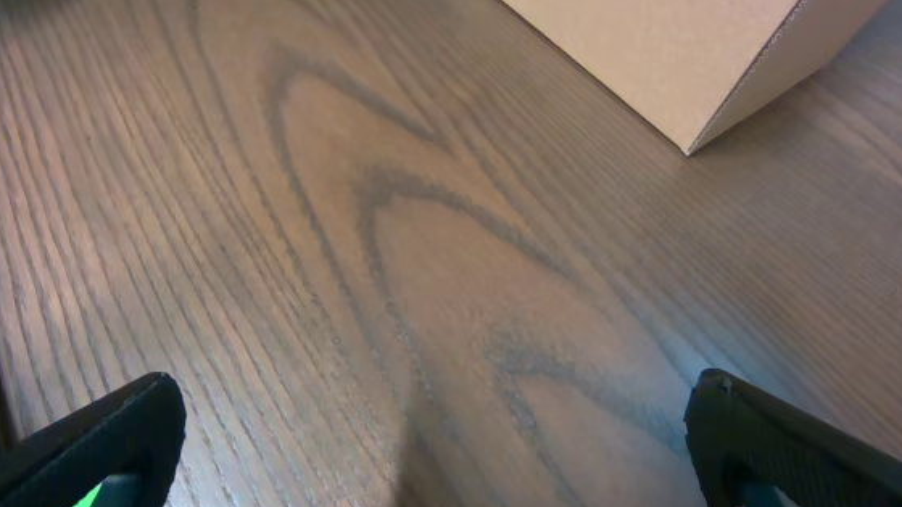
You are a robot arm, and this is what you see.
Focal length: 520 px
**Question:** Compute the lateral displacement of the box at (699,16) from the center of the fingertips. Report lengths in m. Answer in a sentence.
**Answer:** Compared with the fingertips, the box at (699,16) sits off to the side by 0.116 meters right.

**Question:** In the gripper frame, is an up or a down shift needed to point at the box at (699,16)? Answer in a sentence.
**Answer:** For pointing at the box at (699,16), the required vertical shift in the end effector's frame is up.

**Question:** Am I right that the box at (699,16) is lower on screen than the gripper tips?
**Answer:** Nope.

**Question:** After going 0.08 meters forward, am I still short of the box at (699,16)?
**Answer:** yep

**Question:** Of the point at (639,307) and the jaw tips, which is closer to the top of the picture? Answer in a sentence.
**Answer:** The point at (639,307) is closer to the top edge than the jaw tips.

